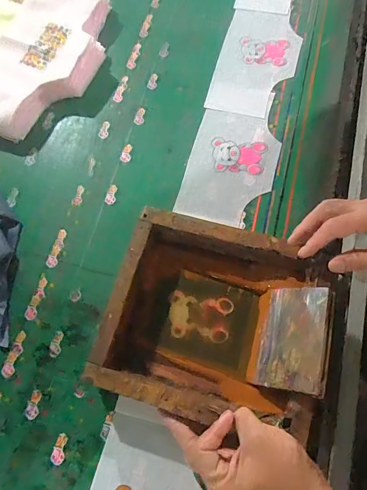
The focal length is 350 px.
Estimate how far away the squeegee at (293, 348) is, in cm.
41.3
